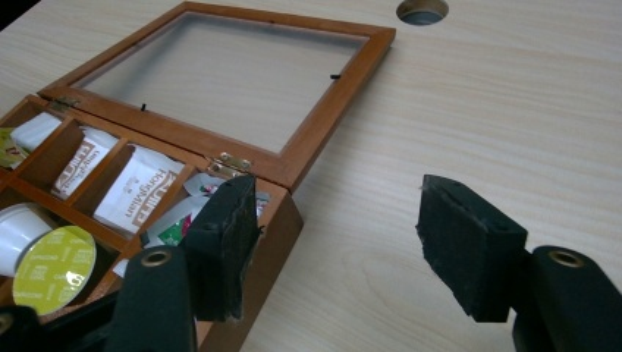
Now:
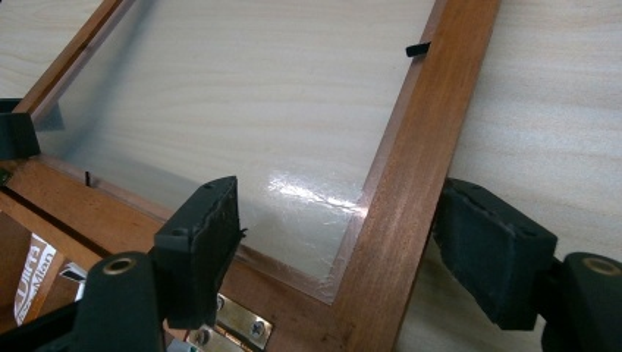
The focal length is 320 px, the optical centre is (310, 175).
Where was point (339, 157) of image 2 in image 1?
[290, 128]
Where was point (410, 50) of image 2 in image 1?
[332, 76]
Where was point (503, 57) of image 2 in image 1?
[377, 94]
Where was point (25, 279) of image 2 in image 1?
[73, 164]
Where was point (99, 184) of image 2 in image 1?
[149, 112]
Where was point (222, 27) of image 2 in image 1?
[230, 54]
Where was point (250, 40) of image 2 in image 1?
[247, 64]
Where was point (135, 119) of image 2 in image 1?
[157, 96]
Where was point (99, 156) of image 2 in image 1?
hidden
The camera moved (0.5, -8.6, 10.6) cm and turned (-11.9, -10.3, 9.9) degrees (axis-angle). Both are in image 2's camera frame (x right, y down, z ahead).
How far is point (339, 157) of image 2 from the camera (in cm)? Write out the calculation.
In image 1: (290, 128)
Lens distortion: small
With the camera's turn undone = (290, 128) rotated by (11.9, 10.3, -9.9) degrees = (334, 56)
Disparity in y = 56 - 157 = -101 px
Pixels from centre = 56 - 175 = -119 px
Depth = (focal length * move down - pixels from centre * move ahead) / disparity = (320 * (-8.6) - (-119) * 10.6) / (-101) = (-2752 - (-1261.4)) / (-101) = -1490.6 / (-101) = 14.8 cm
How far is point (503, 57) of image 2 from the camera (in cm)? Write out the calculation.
In image 1: (377, 94)
Lens distortion: small
With the camera's turn undone = (377, 94) rotated by (11.9, 10.3, -9.9) degrees = (425, -6)
Disparity in x = 425 - 503 = -78 px
Pixels from centre = 425 - 310 = 115 px
Depth = (focal length * move right - pixels from centre * move ahead) / disparity = (320 * 0.5 - 115 * 10.6) / (-78) = (160 - 1219) / (-78) = -1059 / (-78) = 13.6 cm
